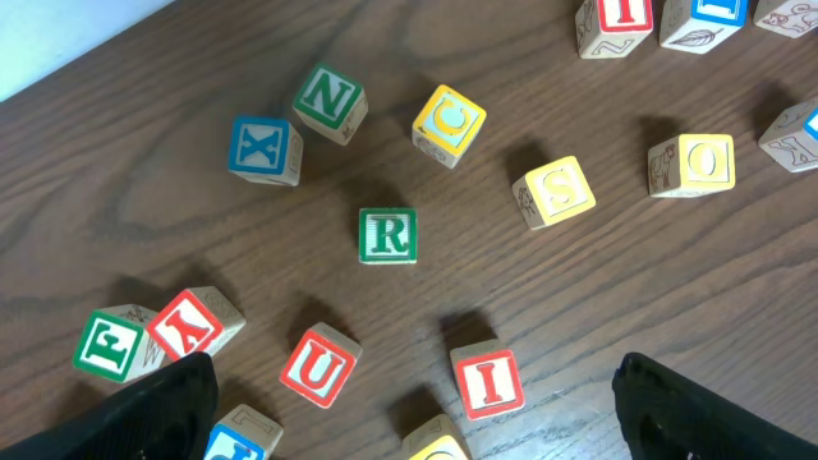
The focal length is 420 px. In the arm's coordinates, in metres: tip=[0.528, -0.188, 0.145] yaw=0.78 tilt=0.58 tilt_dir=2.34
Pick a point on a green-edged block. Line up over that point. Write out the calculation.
Green-edged block: pixel (387, 243)
Spot straight below the gripper: (407, 319)
Gap right in the picture ≈ -0.011 m
Gap up in the picture ≈ 0.042 m
Picture right, in the arm's axes = (cos(yaw), sin(yaw)) = (cos(0.78), sin(0.78)) = (0.711, 0.703)
Picture up, in the arm's axes = (-sin(yaw), cos(yaw)) = (-0.703, 0.711)
Move = gap right × picture right + gap up × picture up = -0.011 × (0.711, 0.703) + 0.042 × (-0.703, 0.711) = (-0.037, 0.022) m
Target = tip + move = (0.528, -0.188) + (-0.037, 0.022) = (0.491, -0.166) m
Length of the move = √((-0.037)² + 0.022²) = 0.043 m
Lined up before the move (within 0.02 m)? 0.043 ≥ 0.02, so no
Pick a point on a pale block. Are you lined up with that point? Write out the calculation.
Pale block: pixel (615, 21)
Spot straight below the gripper: (407, 319)
Gap right in the picture ≈ 0.112 m
Gap up in the picture ≈ 0.165 m
Picture right, in the arm's axes = (cos(yaw), sin(yaw)) = (cos(0.78), sin(0.78)) = (0.711, 0.703)
Picture up, in the arm's axes = (-sin(yaw), cos(yaw)) = (-0.703, 0.711)
Move = gap right × picture right + gap up × picture up = 0.112 × (0.711, 0.703) + 0.165 × (-0.703, 0.711) = (-0.036, 0.196) m
Target = tip + move = (0.528, -0.188) + (-0.036, 0.196) = (0.492, 0.008) m
Length of the move = √((-0.036)² + 0.196²) = 0.199 m
Lined up (within 0.02 m)? 0.199 ≥ 0.02, so no
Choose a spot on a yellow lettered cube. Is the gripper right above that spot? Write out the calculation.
Yellow lettered cube: pixel (447, 125)
Spot straight below the gripper: (407, 319)
Gap right in the picture ≈ 0.020 m
Gap up in the picture ≈ 0.104 m
Picture right, in the arm's axes = (cos(yaw), sin(yaw)) = (cos(0.78), sin(0.78)) = (0.711, 0.703)
Picture up, in the arm's axes = (-sin(yaw), cos(yaw)) = (-0.703, 0.711)
Move = gap right × picture right + gap up × picture up = 0.020 × (0.711, 0.703) + 0.104 × (-0.703, 0.711) = (-0.059, 0.088) m
Target = tip + move = (0.528, -0.188) + (-0.059, 0.088) = (0.469, -0.100) m
Length of the move = √((-0.059)² + 0.088²) = 0.106 m
Lined up (within 0.02 m)? 0.106 ≥ 0.02, so no
